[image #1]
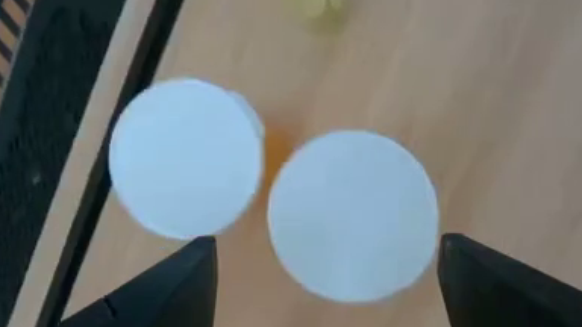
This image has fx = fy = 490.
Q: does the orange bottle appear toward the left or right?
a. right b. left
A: b. left
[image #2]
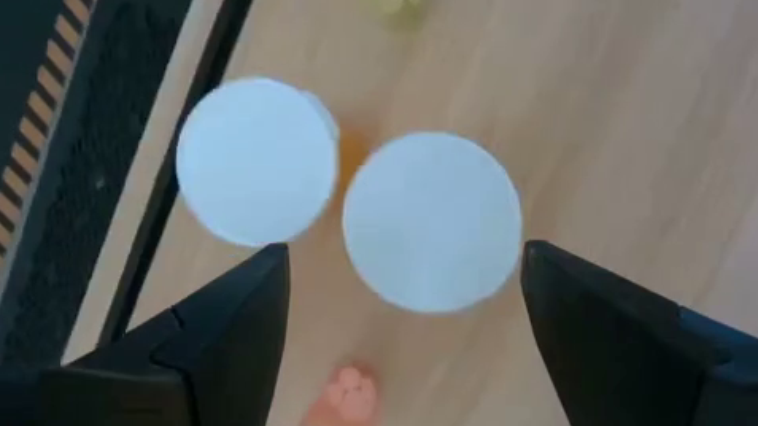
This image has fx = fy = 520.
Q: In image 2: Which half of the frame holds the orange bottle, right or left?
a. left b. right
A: a. left
